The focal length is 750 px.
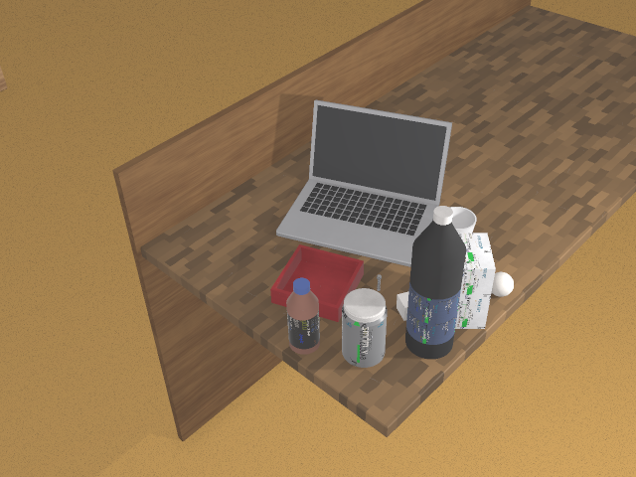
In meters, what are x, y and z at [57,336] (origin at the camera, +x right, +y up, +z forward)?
(-0.852, -0.320, 2.422)

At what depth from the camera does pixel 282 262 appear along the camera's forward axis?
5.222 feet

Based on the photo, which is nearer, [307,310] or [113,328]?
[307,310]

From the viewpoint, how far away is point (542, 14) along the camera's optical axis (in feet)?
8.022

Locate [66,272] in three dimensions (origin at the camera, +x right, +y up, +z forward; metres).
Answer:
(-0.900, -0.123, 2.651)

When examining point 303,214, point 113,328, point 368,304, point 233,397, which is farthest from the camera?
point 113,328

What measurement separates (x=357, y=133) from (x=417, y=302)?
0.531 m

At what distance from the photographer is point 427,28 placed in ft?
6.934

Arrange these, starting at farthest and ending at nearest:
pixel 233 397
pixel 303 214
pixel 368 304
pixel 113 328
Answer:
pixel 113 328 → pixel 233 397 → pixel 303 214 → pixel 368 304

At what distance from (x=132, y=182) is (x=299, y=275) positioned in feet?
1.296

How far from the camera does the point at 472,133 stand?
1.941 metres

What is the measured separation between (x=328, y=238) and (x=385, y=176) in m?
0.215

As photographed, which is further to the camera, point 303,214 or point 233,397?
point 233,397

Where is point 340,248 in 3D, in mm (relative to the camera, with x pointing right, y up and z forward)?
(47, -22, 1611)

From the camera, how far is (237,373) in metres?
2.166

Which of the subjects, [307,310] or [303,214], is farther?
[303,214]

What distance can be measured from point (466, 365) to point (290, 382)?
534 millimetres

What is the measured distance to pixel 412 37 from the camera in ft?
6.817

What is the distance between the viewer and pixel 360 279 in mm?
1544

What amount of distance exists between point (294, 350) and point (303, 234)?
32.4 centimetres

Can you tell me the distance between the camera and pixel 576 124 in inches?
77.13

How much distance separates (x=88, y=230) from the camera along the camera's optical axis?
2.828 m

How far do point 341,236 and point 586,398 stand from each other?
1030 millimetres
